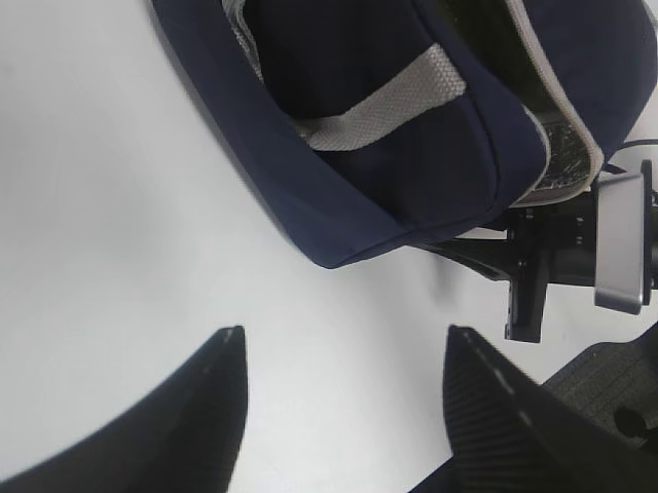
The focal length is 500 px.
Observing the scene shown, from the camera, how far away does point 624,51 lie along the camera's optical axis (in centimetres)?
22.8

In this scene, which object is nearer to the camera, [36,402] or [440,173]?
[440,173]

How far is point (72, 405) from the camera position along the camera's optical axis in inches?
13.15

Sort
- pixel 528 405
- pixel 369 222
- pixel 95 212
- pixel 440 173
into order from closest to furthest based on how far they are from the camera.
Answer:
pixel 528 405 → pixel 440 173 → pixel 369 222 → pixel 95 212

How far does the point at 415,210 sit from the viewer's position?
0.758 ft

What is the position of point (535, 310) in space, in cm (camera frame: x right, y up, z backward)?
(12.3, -4.8, -30.3)

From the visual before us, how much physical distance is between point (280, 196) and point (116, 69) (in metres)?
0.156

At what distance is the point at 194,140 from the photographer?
1.230 ft

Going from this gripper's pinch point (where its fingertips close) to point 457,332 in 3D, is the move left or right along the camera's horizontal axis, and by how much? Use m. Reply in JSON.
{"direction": "right", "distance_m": 0.028}

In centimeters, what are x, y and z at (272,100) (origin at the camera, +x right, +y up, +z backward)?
(-2.8, 6.5, -25.5)

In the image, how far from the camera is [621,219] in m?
0.259

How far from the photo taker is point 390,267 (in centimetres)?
42.0

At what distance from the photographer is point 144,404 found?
0.091 m

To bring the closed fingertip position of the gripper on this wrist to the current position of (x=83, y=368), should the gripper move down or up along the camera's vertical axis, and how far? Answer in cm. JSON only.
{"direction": "down", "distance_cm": 6.0}

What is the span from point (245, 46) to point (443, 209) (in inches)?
4.88

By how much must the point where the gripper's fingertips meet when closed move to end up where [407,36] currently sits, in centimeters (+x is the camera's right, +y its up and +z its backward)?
(2.3, 9.4, -4.4)

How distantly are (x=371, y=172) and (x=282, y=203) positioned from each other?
0.106 metres

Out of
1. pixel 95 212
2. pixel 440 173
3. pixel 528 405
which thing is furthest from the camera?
pixel 95 212

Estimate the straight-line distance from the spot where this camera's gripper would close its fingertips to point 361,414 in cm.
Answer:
30.2

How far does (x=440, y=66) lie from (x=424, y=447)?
343 millimetres

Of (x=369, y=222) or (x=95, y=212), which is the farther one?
(x=95, y=212)

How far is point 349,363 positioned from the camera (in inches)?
15.76

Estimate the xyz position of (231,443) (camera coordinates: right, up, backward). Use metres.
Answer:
(-0.023, -0.051, -0.121)

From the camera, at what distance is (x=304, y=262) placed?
395 mm

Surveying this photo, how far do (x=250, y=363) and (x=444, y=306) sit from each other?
170 mm

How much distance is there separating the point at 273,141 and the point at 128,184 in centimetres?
13.8

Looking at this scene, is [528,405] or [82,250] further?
[82,250]
